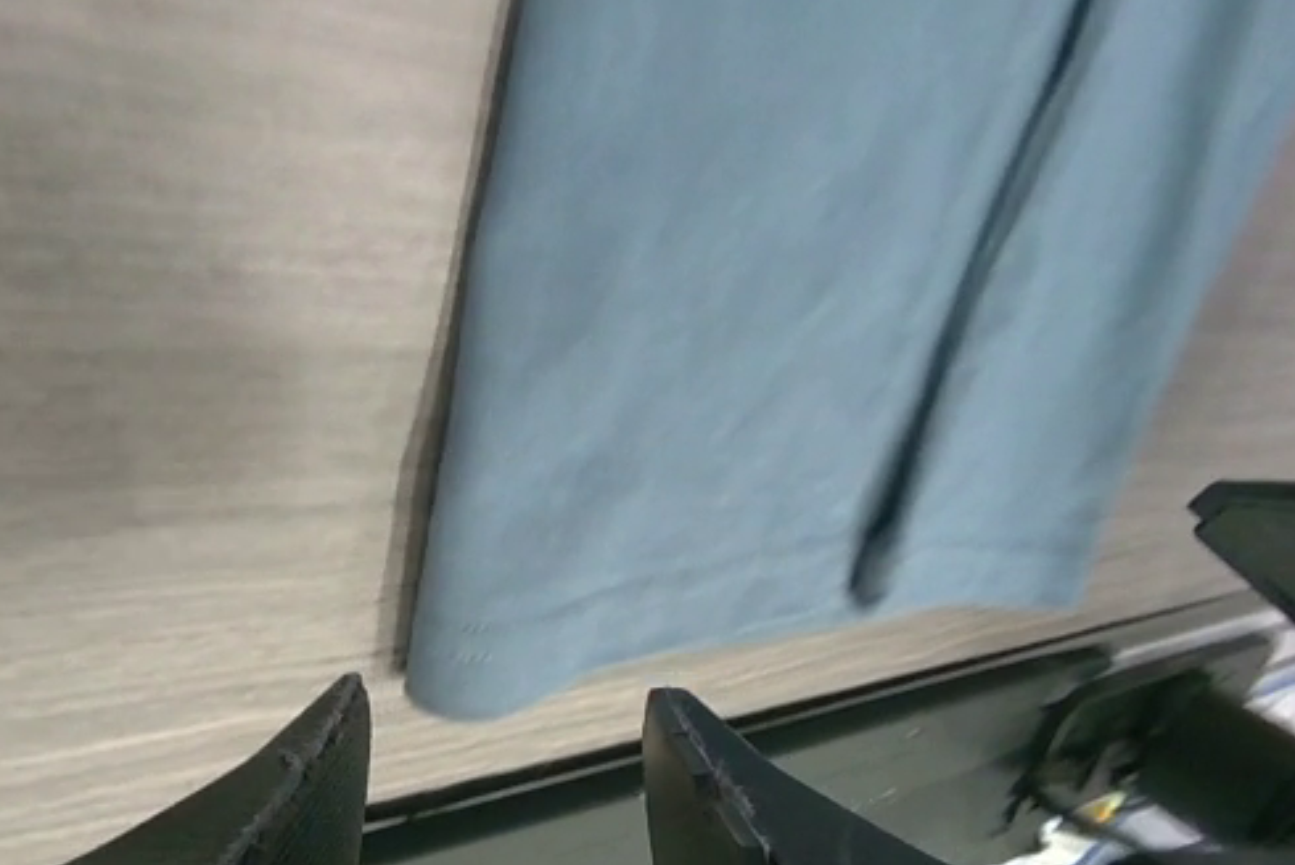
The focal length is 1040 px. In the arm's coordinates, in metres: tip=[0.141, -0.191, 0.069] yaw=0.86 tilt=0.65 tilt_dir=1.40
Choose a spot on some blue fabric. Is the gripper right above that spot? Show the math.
Blue fabric: pixel (754, 165)
Where the gripper would land: (340, 531)
Error right in the image ≈ 0.090 m
Error up in the image ≈ 0.055 m
Image right, in the arm's axes = (cos(yaw), sin(yaw)) = (cos(0.86), sin(0.86)) = (0.652, 0.758)
Image up, in the arm's axes = (-sin(yaw), cos(yaw)) = (-0.758, 0.652)
Move = error right · image right + error up · image up = 0.090 · (0.652, 0.758) + 0.055 · (-0.758, 0.652) = (0.017, 0.104) m
New position = tip + move = (0.141, -0.191) + (0.017, 0.104) = (0.158, -0.087) m
Length of the move = √(0.017² + 0.104²) = 0.105 m
Lined up (within 0.02 m)? 0.105 ≥ 0.02, so no
